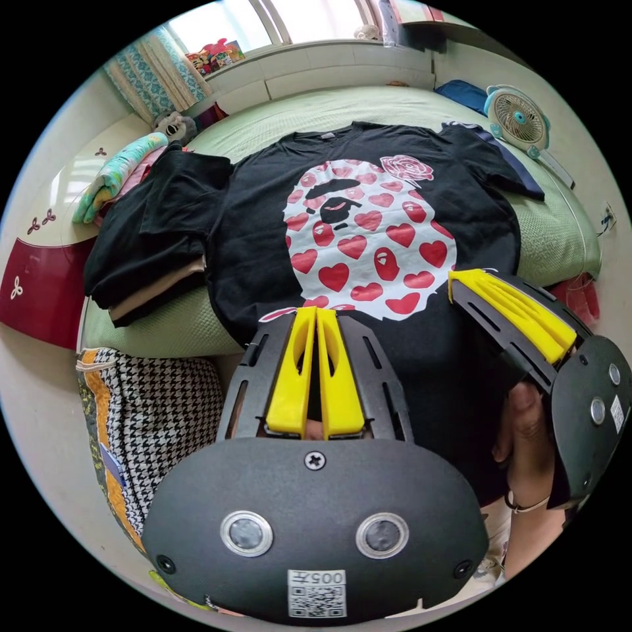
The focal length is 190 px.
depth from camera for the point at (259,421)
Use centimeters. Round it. 6 centimeters.
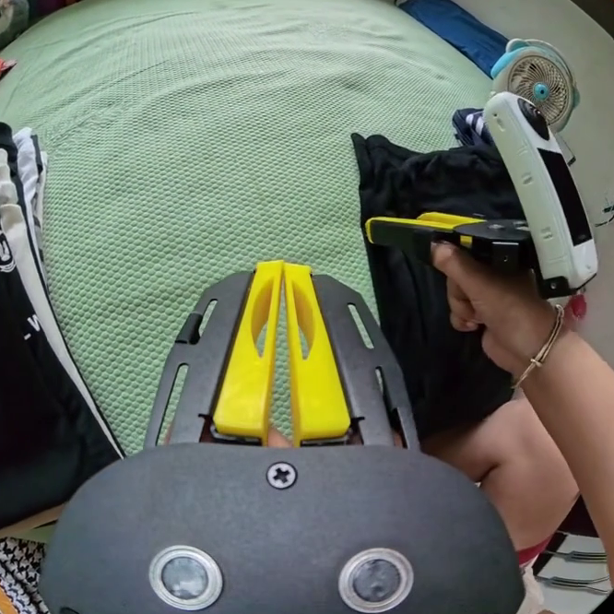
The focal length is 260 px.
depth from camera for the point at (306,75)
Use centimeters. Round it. 32 centimeters.
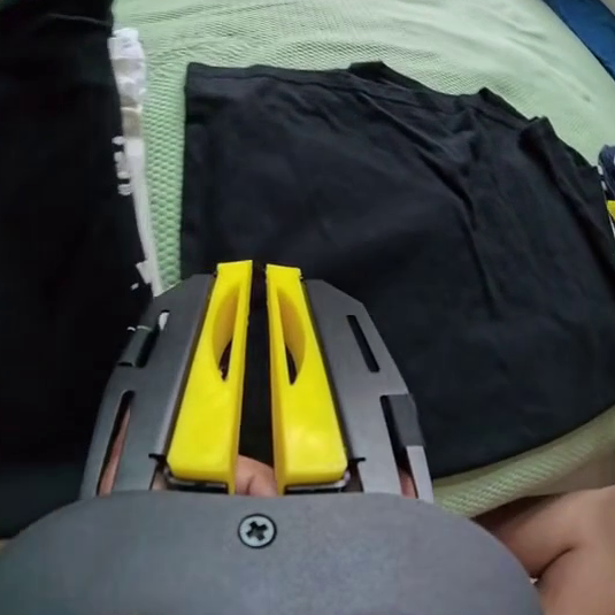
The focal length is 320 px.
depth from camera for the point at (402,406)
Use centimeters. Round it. 8 centimeters.
